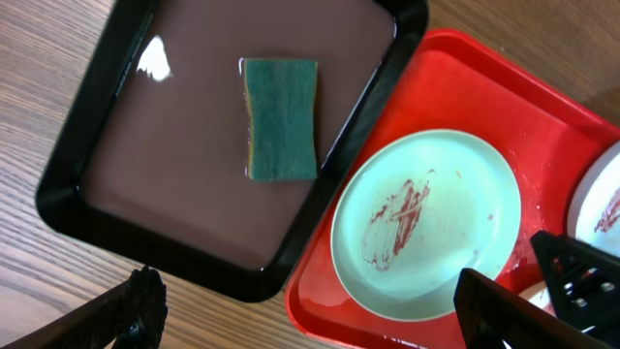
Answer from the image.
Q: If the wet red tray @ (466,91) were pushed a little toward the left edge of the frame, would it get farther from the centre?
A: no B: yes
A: A
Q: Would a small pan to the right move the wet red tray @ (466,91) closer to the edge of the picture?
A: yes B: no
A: B
